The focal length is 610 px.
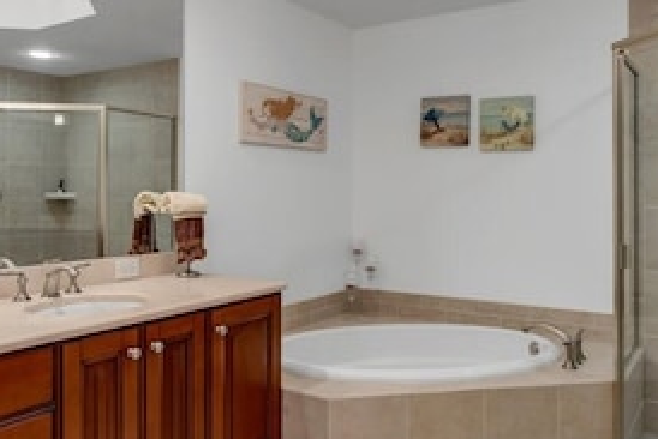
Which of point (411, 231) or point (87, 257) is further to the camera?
point (411, 231)

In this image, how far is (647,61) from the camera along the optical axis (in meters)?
2.87

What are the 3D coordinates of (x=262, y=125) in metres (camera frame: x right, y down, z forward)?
(-0.36, -0.50, 3.20)

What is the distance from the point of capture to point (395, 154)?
3.85 meters

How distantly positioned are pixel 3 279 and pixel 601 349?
2.73m

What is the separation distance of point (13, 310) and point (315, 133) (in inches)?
82.1

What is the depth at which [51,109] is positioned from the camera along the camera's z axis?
2269 mm

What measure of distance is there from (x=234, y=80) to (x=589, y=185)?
76.5 inches

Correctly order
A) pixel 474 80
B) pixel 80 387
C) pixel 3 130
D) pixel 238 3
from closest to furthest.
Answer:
1. pixel 80 387
2. pixel 3 130
3. pixel 238 3
4. pixel 474 80

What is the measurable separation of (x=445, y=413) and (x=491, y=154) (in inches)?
64.4

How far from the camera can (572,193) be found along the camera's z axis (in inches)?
131

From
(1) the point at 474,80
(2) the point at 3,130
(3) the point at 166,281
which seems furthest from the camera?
(1) the point at 474,80

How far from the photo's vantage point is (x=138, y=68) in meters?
2.56

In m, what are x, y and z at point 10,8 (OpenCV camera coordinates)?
(-1.14, -0.76, 2.11)

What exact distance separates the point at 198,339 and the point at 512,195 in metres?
2.14

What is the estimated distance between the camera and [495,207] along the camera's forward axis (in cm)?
356

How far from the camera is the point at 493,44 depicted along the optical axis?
3.53 m

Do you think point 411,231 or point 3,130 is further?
point 411,231

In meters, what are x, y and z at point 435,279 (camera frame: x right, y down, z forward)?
(0.64, 0.36, 3.74)

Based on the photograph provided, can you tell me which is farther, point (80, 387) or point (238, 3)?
point (238, 3)

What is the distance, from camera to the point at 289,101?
3379 millimetres

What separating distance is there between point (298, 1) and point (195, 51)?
34.2 inches

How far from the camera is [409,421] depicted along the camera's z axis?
2484 mm
